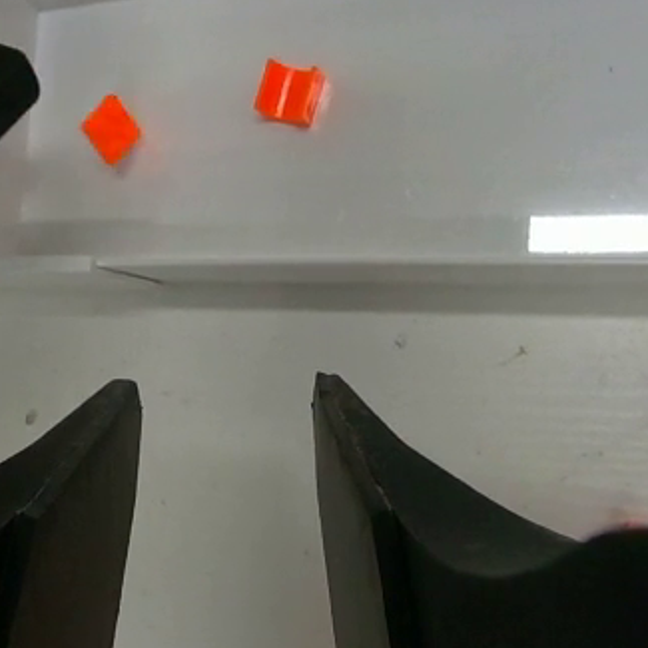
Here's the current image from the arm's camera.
From the white tray @ x=615, y=52 to the small orange lego @ x=292, y=92: what is the 3D move in camera-relative left/right, up/down and forward/back? I need it in centimeters. Left by 8.4 cm, then down by 0.4 cm, then forward by 2.7 cm.
Is the width of the small orange lego @ x=292, y=92 smaller than 0.7 cm? Write 1 for yes and 0 for no. 0
